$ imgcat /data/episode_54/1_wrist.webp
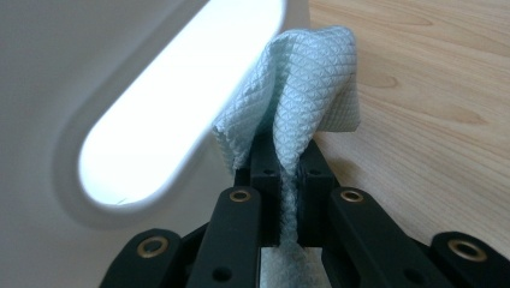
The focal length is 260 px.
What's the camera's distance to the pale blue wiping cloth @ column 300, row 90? 90 mm
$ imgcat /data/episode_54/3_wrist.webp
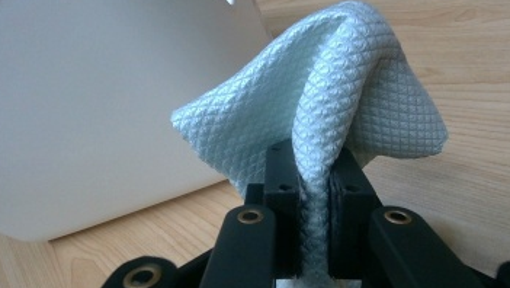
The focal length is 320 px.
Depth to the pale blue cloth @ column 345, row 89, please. 85 mm
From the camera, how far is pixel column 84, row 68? 155 mm
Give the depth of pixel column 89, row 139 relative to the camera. 186 mm
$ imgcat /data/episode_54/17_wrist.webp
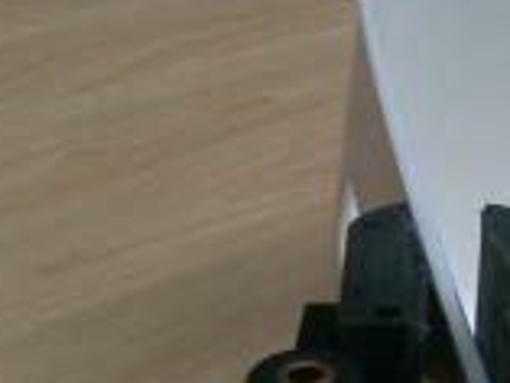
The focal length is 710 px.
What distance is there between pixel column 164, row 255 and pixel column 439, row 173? 123 mm
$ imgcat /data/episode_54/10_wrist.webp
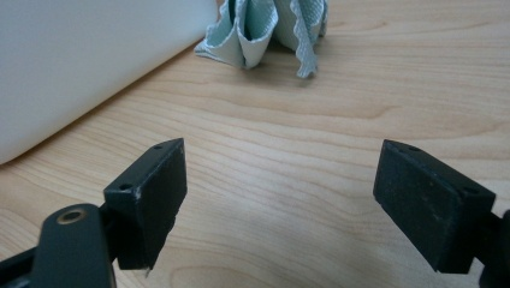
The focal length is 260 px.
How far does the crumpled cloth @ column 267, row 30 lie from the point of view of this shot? 160 mm
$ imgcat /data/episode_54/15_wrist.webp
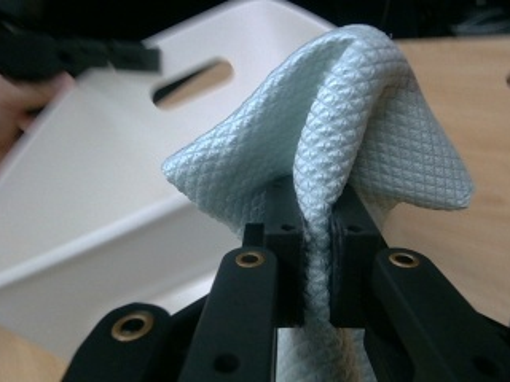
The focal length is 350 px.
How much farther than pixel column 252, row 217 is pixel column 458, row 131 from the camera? 181 mm
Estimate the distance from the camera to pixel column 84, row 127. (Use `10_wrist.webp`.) 205 mm
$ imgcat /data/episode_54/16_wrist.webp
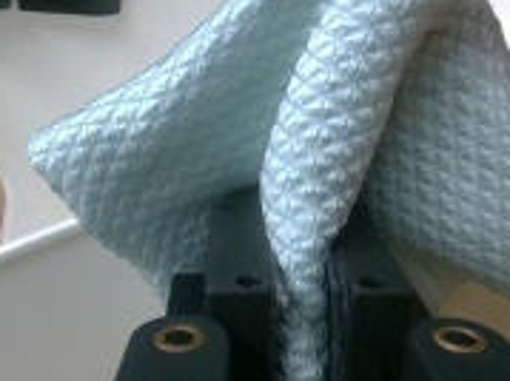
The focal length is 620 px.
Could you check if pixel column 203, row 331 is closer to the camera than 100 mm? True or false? true
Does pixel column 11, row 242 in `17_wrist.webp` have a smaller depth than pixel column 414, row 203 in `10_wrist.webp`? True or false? false
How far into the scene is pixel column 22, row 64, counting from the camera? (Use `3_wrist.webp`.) 151 mm
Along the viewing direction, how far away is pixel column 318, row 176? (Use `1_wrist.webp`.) 76 mm
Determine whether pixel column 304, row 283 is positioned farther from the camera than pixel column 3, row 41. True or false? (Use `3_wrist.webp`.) false
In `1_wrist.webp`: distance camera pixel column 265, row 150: 94 mm
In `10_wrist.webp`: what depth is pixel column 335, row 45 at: 206 mm
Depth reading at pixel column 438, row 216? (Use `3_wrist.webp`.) 137 mm
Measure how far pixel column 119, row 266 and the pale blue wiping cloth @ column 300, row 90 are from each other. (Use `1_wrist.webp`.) 72 mm
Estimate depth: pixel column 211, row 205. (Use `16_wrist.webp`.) 98 mm
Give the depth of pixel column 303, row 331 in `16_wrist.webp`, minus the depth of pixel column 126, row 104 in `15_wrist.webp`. -233 mm
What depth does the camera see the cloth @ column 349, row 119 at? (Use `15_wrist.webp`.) 85 mm
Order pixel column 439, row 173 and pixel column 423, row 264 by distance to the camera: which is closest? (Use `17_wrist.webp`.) pixel column 423, row 264
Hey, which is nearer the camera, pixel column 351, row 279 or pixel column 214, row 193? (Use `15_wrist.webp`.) pixel column 351, row 279
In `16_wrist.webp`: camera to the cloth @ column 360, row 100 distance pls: 85 mm
